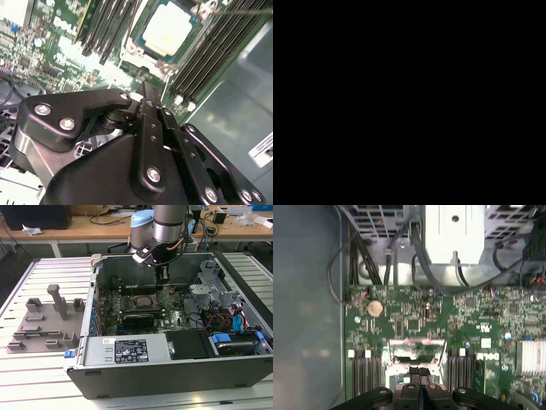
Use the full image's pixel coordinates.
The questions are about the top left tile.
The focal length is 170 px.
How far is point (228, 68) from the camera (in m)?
0.21
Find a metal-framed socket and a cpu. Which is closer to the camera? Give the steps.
Metal-framed socket: at (164, 65), depth ≈ 20.4 cm
Cpu: at (170, 26), depth ≈ 18.2 cm
Depths: 18.2 < 20.4
Closer to the camera: cpu
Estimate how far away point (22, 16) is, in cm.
17.5
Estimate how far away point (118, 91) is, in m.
0.12
